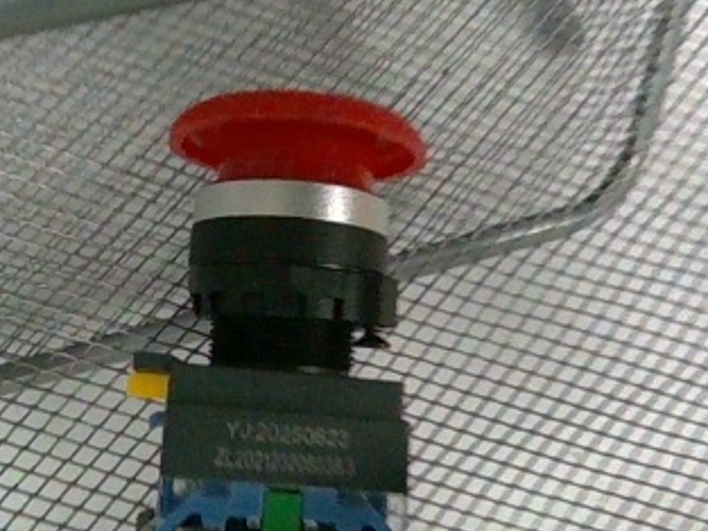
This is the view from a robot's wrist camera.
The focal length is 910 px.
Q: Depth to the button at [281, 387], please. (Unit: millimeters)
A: About 112 mm.
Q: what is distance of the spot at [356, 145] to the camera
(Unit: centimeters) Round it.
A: Maybe 12 cm.
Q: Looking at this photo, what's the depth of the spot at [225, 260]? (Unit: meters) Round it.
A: The camera is 0.12 m from the spot at [225, 260].
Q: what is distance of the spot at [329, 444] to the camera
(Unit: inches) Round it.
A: Depth: 4 in.
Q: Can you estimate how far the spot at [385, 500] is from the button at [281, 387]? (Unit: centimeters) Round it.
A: ~2 cm
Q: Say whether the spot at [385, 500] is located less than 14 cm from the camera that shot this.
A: yes
